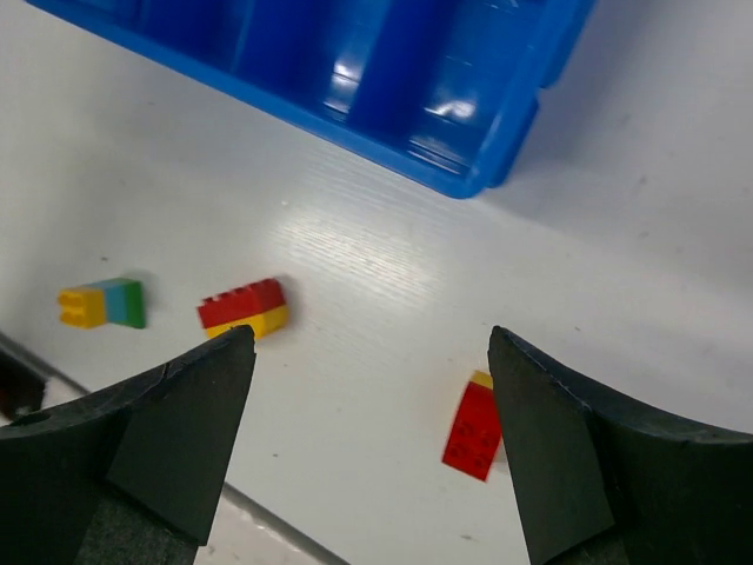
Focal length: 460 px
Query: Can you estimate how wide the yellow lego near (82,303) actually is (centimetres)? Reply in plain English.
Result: For the yellow lego near (82,303), the width is 3.5 centimetres.
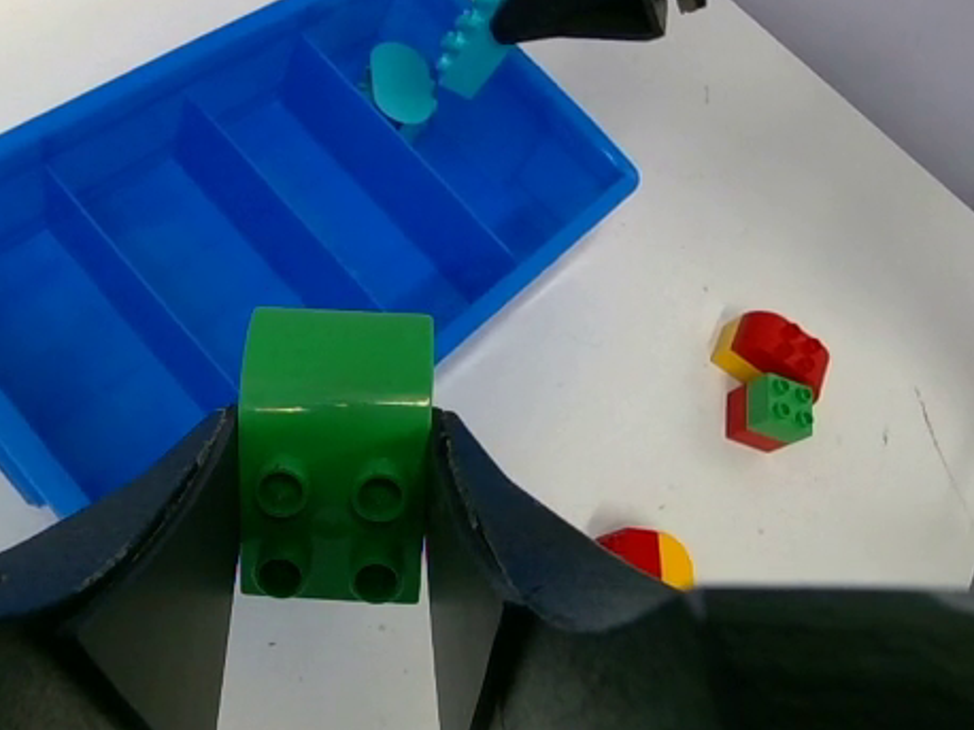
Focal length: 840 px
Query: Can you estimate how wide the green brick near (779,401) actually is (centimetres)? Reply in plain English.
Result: For the green brick near (779,401), the width is 3.7 centimetres.
